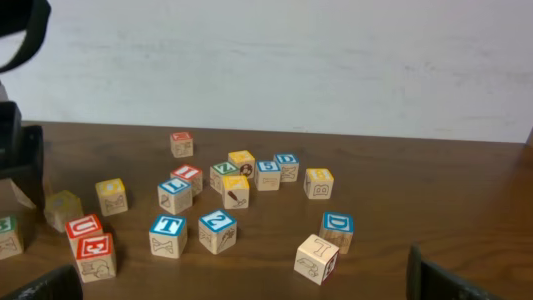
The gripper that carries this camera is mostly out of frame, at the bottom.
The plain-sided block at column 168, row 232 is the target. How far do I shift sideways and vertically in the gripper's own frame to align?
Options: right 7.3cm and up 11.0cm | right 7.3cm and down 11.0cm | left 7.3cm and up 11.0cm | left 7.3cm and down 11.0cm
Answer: left 7.3cm and down 11.0cm
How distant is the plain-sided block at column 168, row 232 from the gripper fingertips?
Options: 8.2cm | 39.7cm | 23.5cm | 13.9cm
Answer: 23.5cm
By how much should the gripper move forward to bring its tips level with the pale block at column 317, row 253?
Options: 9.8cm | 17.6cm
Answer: 17.6cm
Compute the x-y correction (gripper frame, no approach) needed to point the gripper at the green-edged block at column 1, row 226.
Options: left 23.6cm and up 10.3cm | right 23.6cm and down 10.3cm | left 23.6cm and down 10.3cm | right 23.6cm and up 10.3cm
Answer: left 23.6cm and down 10.3cm
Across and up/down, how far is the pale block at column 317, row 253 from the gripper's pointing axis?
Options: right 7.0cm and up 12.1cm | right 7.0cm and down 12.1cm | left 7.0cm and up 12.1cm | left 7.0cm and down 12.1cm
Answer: right 7.0cm and down 12.1cm
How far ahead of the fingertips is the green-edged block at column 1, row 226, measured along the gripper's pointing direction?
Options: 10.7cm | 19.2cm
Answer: 19.2cm
